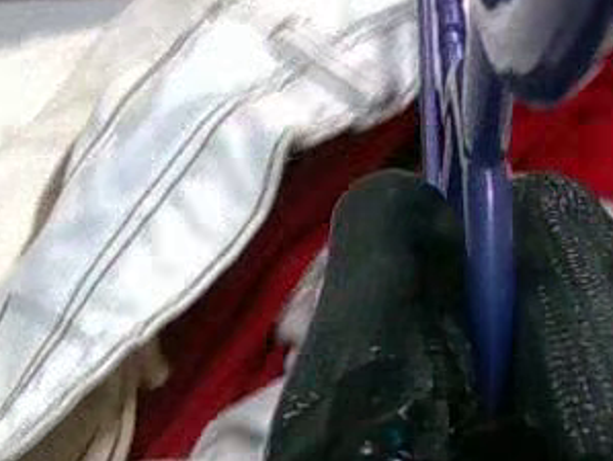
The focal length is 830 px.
distance pixel (89,56) and pixel (140,253)
[millimeters] Answer: 256 millimeters.
distance pixel (519,386) and pixel (261,142)
[millimeters] Answer: 164 millimeters.
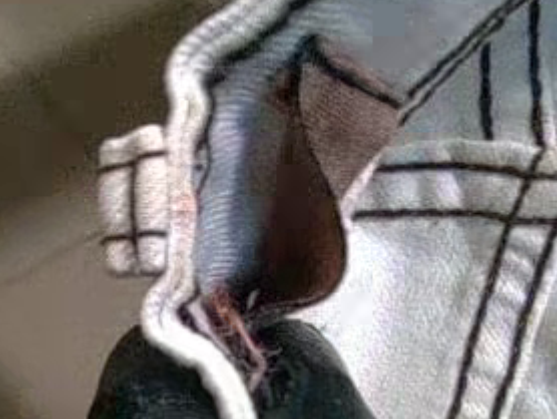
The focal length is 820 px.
distance pixel (219,41) and pixel (19,195)
[millimeters] Answer: 900 millimeters.
distance pixel (137,393) and pixel (37,271)
[millimeters] Answer: 844 millimeters.
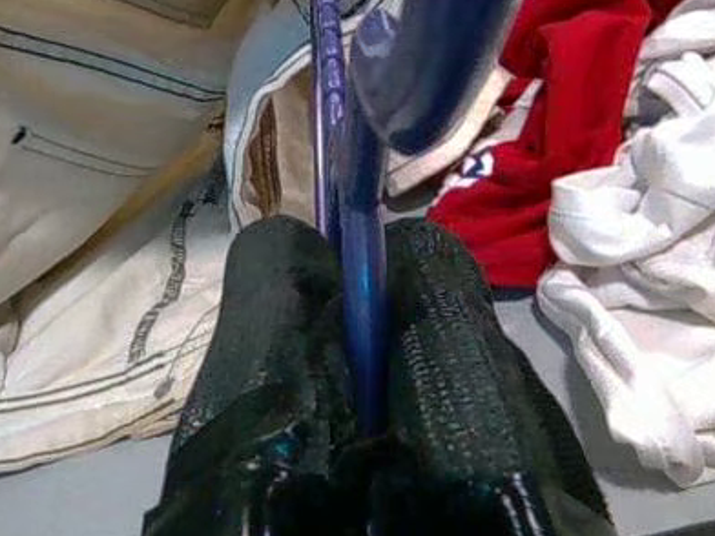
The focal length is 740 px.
distance pixel (677,247) and pixel (269,316)
[millimeters] Answer: 231 millimeters.
distance pixel (6,245) and pixel (394,496)
[millimeters] Answer: 321 millimeters.
